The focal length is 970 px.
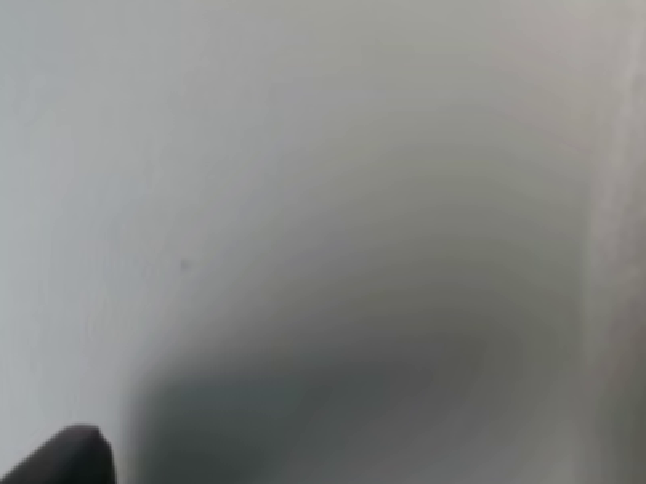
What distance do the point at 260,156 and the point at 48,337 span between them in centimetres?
3.6

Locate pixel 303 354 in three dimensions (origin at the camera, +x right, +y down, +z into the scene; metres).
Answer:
(-0.002, 0.014, 0.124)

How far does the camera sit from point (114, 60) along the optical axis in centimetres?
11.8

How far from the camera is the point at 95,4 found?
11.7 cm

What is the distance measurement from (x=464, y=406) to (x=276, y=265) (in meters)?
0.030

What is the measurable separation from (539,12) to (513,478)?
0.194 ft

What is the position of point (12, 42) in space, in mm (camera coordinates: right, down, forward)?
(-37, -24, 119)

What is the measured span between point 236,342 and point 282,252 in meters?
0.013

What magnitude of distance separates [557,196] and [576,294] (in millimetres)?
13

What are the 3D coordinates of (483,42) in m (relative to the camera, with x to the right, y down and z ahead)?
(0.019, -0.024, 0.114)

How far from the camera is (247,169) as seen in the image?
0.119 metres

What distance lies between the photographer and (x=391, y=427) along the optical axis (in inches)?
4.96

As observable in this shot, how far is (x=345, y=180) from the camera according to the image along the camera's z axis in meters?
0.118

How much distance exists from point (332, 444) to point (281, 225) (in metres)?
0.030

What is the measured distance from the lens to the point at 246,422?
0.418 feet

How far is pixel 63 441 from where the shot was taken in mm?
116

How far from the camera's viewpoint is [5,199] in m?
0.123

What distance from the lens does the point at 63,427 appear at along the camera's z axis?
0.129 m
